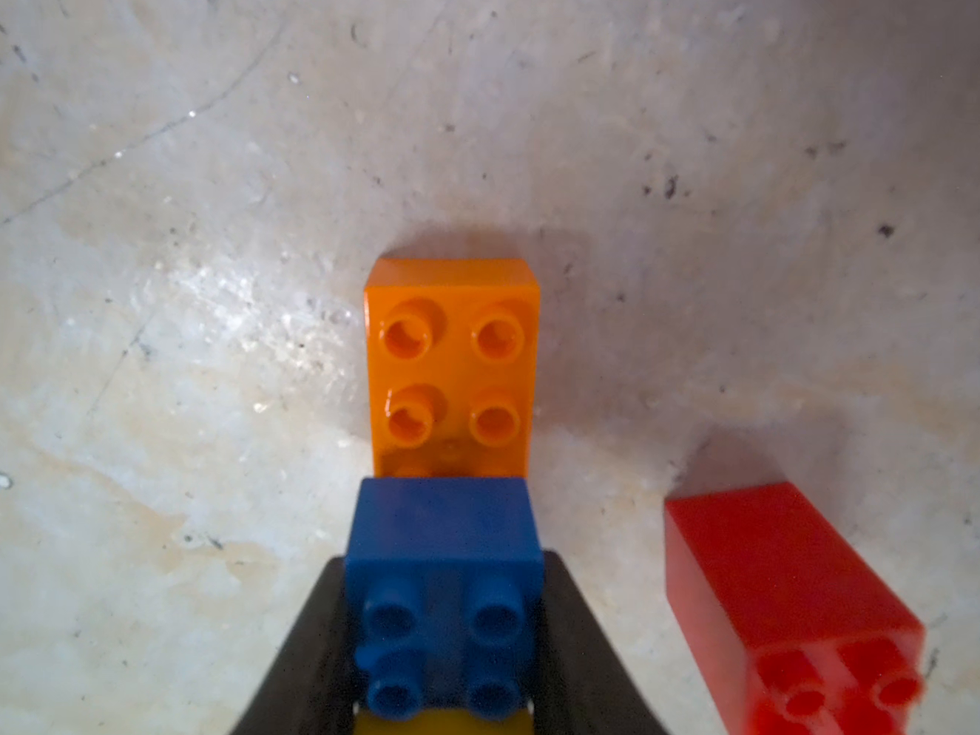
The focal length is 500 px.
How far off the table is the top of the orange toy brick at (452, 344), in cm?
2.3 cm

